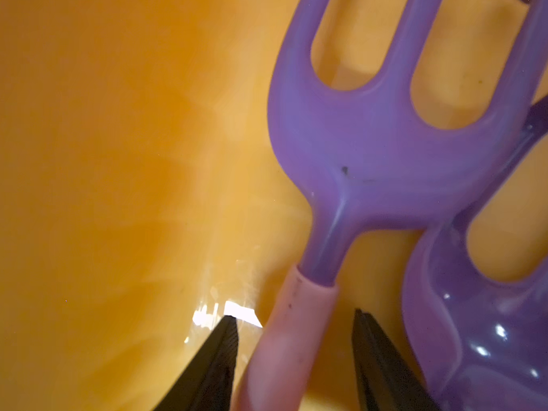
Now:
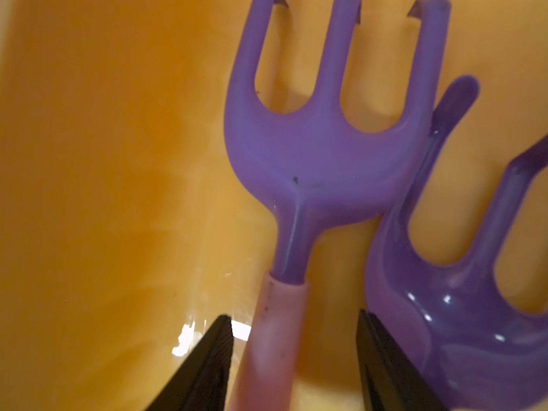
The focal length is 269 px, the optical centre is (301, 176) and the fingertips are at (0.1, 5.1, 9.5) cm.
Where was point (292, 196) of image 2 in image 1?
[336, 187]
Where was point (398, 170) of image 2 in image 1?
[472, 174]
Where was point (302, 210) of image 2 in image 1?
[347, 206]
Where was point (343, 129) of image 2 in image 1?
[409, 119]
